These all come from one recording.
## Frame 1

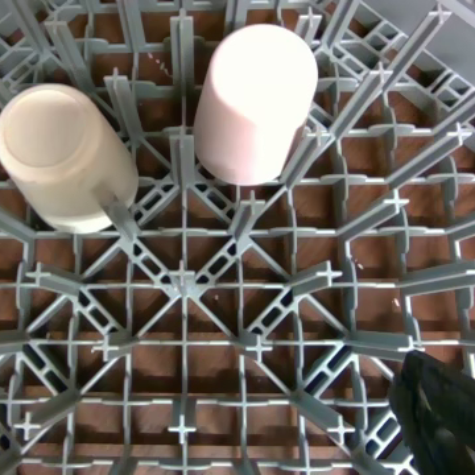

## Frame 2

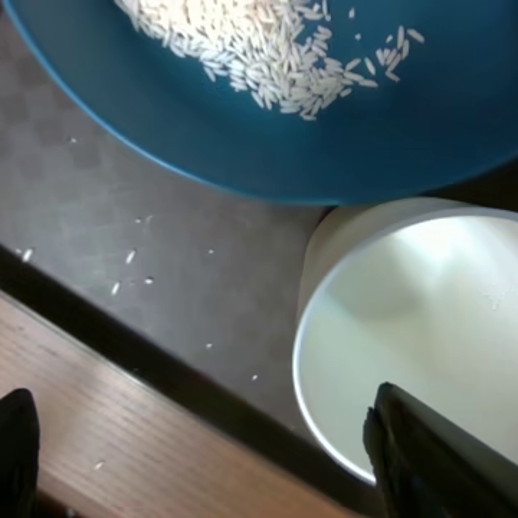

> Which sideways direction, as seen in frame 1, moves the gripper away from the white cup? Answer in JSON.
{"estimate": "right"}
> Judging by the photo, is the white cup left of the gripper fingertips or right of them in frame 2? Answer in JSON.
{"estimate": "right"}
